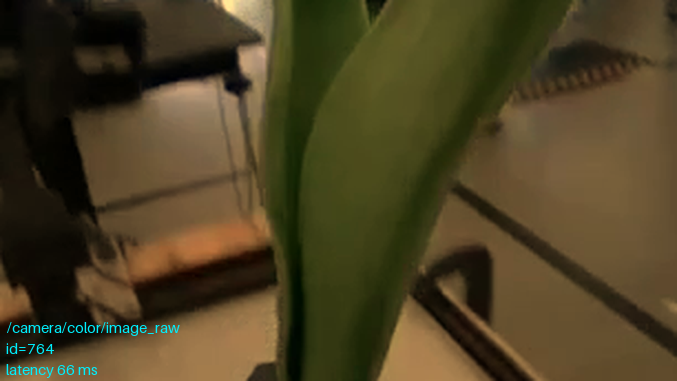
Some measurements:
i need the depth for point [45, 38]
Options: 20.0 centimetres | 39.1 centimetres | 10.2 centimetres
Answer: 39.1 centimetres
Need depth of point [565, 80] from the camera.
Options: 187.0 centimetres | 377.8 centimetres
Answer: 377.8 centimetres
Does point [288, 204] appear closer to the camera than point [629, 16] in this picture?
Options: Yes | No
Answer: Yes
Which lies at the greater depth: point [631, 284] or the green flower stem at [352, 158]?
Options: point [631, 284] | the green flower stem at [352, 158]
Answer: point [631, 284]
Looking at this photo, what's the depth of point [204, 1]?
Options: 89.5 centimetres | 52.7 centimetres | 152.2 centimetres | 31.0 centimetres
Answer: 152.2 centimetres
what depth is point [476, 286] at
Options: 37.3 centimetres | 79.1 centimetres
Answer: 79.1 centimetres
